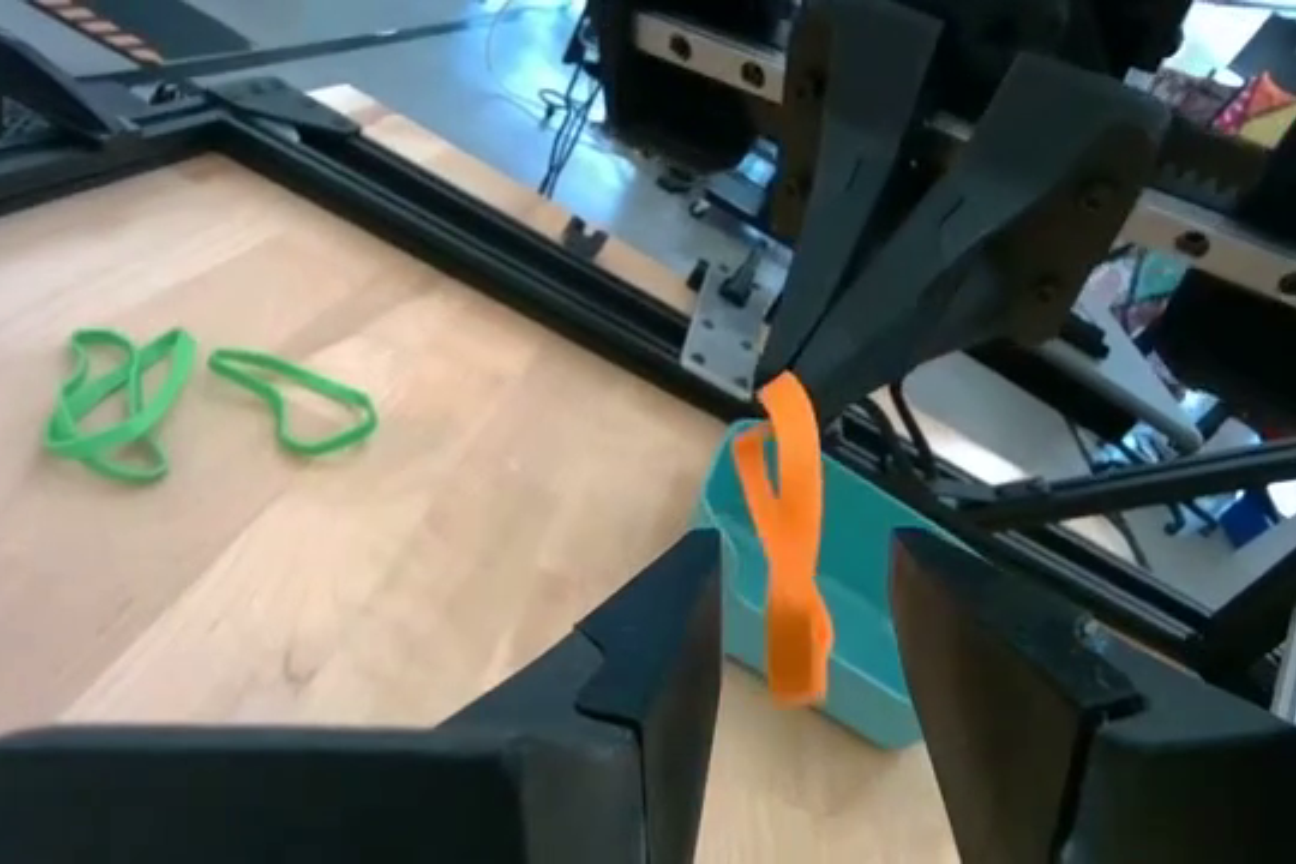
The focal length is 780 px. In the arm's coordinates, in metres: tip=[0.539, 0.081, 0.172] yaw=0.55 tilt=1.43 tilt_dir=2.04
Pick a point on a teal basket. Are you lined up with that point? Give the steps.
Teal basket: at (865, 704)
Going straight down, the gripper lands at: (803, 574)
Gap right in the picture ≈ 0.127 m
Gap up in the picture ≈ 0.138 m (measured in the arm's xy plane; from this camera angle, the point appears below the landing spot)
Picture right, in the arm's axes = (cos(yaw), sin(yaw)) = (cos(0.55), sin(0.55)) = (0.853, 0.523)
Picture up, in the arm's axes = (-sin(yaw), cos(yaw)) = (-0.523, 0.853)
Move = gap right × picture right + gap up × picture up = 0.127 × (0.853, 0.523) + 0.138 × (-0.523, 0.853) = (0.036, 0.184) m
Target = tip + move = (0.539, 0.081) + (0.036, 0.184) = (0.575, 0.265) m
Length of the move = √(0.036² + 0.184²) = 0.187 m
Lined up (within 0.02 m)? 0.187 ≥ 0.02, so no
